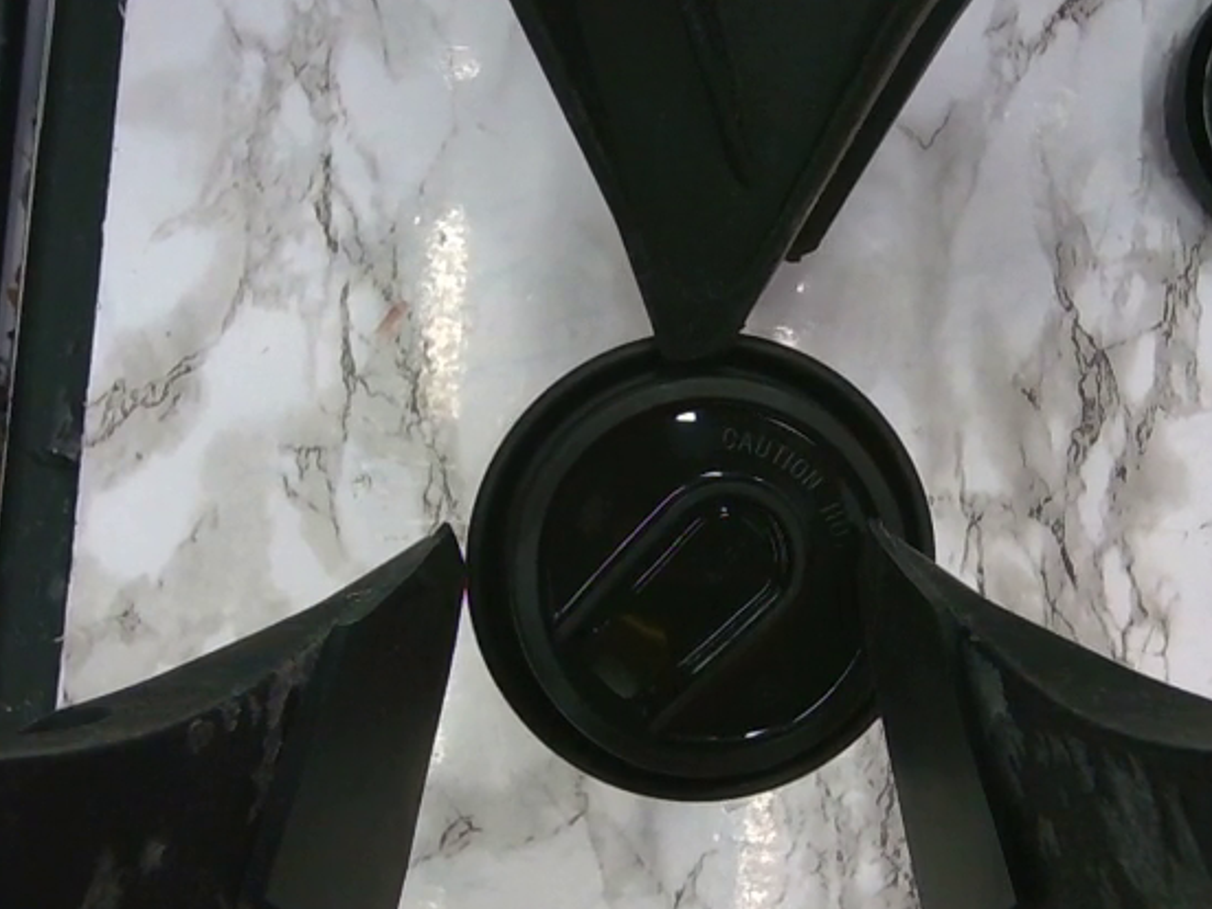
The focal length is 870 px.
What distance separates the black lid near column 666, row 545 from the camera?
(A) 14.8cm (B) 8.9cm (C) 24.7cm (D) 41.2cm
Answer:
(A)
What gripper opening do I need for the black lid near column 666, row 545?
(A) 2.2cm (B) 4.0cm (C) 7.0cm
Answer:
(C)
